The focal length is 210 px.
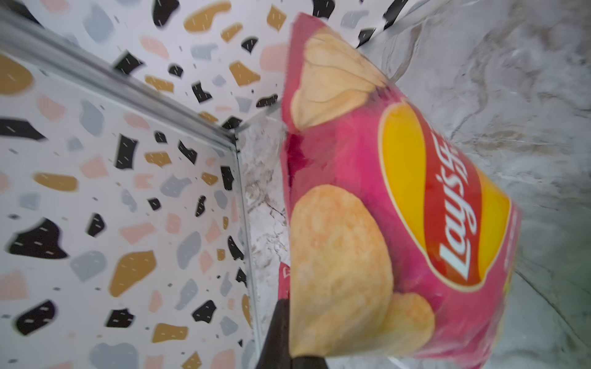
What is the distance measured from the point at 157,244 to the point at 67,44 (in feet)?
0.841

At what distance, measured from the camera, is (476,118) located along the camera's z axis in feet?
0.774

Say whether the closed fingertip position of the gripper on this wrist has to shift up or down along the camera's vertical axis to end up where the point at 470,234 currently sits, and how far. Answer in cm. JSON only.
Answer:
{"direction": "up", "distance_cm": 3.0}

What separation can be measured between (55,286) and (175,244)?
0.448 ft

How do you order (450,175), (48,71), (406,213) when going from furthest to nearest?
(48,71)
(450,175)
(406,213)

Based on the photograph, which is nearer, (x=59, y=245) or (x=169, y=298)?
(x=59, y=245)

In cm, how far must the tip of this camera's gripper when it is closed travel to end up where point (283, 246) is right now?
24.6

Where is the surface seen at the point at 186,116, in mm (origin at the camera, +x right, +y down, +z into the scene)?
(-194, -129, 380)

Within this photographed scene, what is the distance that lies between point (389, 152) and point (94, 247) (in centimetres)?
34.6

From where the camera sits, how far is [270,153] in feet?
1.288

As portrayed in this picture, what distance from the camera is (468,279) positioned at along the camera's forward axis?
3.81 inches

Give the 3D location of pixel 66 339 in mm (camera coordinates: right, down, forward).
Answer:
(-241, 148, 220)

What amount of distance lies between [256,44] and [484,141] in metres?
0.307

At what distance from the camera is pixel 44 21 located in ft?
0.717

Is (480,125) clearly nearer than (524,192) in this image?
No

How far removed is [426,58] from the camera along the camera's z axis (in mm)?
275

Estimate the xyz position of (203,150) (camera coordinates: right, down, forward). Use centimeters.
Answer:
(-18.7, -8.1, 43.7)

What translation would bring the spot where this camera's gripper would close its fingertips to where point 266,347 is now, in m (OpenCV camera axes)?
(-0.008, -0.004, -0.029)

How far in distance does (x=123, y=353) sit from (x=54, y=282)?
0.111m

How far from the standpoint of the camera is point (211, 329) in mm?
349

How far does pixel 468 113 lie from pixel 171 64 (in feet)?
1.266

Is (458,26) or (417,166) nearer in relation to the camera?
(417,166)

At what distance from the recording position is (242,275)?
16.32 inches

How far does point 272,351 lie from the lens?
0.064m

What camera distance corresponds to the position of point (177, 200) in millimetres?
367

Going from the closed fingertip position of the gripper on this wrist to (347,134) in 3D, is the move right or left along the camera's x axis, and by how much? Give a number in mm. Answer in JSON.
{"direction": "right", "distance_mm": 22}

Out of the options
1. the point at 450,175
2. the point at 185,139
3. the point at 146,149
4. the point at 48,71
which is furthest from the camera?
the point at 185,139
